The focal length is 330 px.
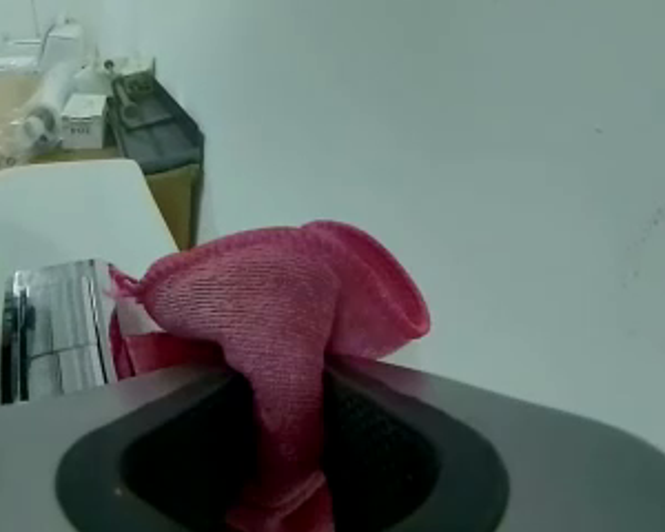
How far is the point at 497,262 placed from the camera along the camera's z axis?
0.142 metres

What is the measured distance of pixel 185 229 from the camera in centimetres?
44.1

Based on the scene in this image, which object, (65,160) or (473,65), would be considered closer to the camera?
(473,65)

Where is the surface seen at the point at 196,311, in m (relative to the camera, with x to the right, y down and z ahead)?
(-0.041, 0.015, 0.098)

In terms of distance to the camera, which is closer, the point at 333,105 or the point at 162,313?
the point at 162,313

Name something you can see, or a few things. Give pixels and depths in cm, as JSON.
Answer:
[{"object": "chrome flush button", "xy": [49, 311], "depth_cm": 11.3}, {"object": "cloth", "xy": [282, 307], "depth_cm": 9.9}]

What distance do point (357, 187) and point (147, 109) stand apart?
0.472 metres

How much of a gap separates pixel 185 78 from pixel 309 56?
31.1 cm

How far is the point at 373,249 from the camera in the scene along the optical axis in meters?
0.121

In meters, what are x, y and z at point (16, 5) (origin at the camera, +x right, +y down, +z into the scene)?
(-3.003, -2.312, 1.696)

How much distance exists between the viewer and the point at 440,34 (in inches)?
5.06

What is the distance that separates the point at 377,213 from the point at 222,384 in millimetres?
131

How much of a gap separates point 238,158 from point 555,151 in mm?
281

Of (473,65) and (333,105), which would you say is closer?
(473,65)

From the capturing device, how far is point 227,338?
96 millimetres

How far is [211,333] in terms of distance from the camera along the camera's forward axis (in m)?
0.098

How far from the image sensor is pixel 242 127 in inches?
11.59

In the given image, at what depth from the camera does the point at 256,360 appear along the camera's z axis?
0.095 m
